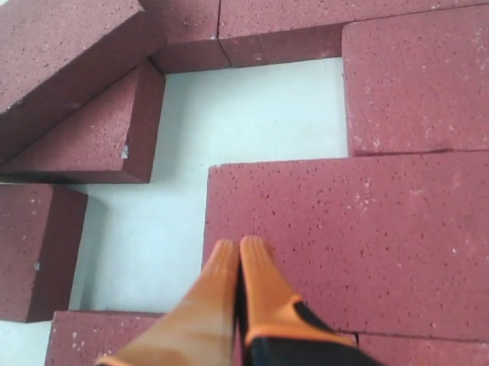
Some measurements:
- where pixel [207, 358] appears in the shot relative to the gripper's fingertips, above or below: Below.
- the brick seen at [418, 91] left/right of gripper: Right.
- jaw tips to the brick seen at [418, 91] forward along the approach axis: 18.4 cm.
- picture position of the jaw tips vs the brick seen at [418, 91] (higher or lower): Lower.
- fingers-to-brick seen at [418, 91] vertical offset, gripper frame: Up by 2.5 cm.
